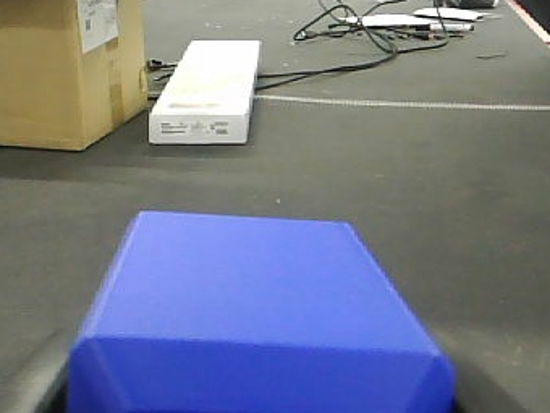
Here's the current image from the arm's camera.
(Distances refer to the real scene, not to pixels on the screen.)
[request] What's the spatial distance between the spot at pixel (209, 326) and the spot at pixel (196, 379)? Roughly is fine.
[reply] 1 centimetre
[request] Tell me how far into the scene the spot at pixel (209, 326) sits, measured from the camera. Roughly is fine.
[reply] 10 centimetres
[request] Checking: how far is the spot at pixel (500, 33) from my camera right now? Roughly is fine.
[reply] 195 centimetres
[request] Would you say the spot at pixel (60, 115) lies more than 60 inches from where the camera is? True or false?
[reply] False
